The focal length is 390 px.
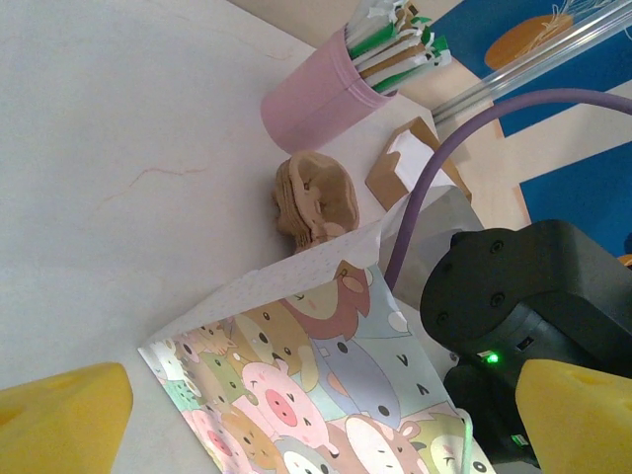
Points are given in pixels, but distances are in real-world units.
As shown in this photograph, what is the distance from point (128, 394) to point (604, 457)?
99mm

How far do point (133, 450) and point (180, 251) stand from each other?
176 mm

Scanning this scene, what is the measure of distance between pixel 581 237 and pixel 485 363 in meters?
0.060

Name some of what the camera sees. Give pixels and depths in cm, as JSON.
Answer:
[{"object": "pink straw cup", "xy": [315, 106], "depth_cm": 47.1}, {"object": "white worktop", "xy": [118, 149], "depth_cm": 37.4}, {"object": "cartoon-printed paper bag", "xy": [326, 395], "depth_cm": 20.3}]

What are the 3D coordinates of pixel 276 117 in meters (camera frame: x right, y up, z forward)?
(-0.052, 0.157, 0.510)

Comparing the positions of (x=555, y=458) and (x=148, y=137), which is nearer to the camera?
(x=555, y=458)

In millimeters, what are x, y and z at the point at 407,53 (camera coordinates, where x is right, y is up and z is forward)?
(90, 182, 384)

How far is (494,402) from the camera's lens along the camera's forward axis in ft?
0.675

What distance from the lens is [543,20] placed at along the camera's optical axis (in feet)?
2.372

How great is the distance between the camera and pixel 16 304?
0.932ft

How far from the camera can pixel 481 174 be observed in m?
0.897

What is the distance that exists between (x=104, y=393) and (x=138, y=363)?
0.909ft

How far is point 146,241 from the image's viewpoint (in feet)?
1.200

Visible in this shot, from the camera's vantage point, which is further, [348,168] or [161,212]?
[348,168]

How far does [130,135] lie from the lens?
1.271ft

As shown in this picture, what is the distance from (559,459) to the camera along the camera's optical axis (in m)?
0.079

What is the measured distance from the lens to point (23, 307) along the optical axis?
0.941 feet
